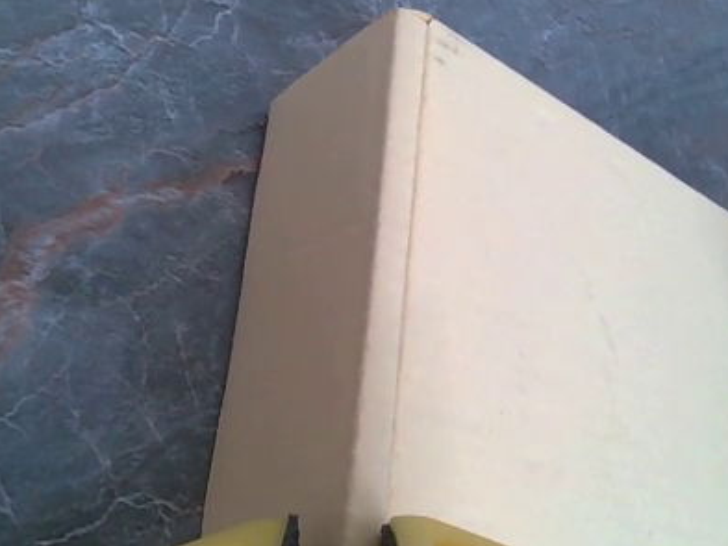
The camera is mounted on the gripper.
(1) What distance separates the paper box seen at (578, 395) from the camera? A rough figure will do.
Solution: 13 centimetres
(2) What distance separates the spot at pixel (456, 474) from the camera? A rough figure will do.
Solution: 10 centimetres
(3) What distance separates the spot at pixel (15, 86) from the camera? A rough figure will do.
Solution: 11 centimetres
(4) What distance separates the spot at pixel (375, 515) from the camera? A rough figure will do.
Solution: 9 centimetres
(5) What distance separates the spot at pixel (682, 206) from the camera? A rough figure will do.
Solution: 16 centimetres
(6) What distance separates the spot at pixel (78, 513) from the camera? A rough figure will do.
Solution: 11 centimetres
